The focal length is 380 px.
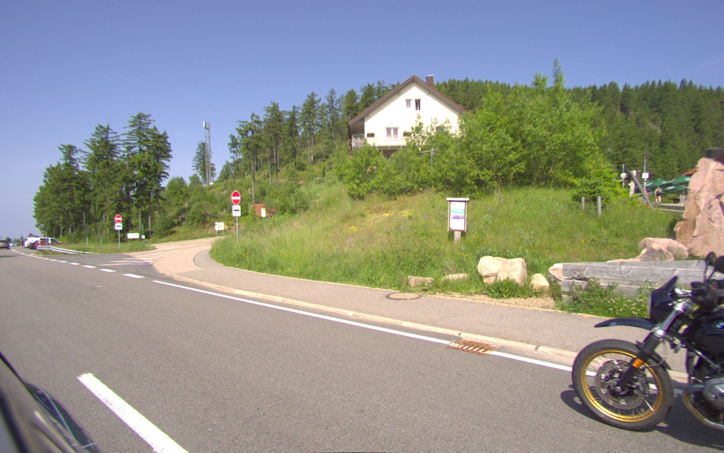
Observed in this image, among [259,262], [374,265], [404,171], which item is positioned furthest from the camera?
[404,171]

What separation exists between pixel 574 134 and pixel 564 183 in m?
3.54

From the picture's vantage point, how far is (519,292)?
24.1 feet

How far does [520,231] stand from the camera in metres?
11.0

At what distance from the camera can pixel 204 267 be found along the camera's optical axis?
49.1ft

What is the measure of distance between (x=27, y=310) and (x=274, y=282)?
5.11 metres

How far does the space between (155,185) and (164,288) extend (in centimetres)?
6153

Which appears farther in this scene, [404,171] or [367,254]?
[404,171]

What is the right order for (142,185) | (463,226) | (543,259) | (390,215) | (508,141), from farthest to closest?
1. (142,185)
2. (390,215)
3. (508,141)
4. (463,226)
5. (543,259)

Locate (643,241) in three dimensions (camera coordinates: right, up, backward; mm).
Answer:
(7112, -386, -9331)

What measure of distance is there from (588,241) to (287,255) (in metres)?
8.91

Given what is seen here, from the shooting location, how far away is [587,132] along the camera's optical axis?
14.1 m

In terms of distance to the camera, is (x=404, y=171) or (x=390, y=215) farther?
(x=404, y=171)

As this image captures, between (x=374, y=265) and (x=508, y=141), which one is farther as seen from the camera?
(x=508, y=141)

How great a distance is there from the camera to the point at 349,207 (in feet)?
77.9

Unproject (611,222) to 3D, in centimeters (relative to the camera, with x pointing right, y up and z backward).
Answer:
(709, 7, -1046)

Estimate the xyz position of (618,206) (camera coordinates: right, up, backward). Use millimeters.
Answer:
(8170, 569, -11743)

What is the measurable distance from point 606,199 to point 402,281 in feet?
24.4

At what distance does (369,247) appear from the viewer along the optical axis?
43.5 feet

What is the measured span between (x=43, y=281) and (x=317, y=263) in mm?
9119

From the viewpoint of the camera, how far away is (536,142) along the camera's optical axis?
17.4 metres

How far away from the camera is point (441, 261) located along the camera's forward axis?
30.5ft

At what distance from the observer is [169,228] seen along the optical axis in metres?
63.1
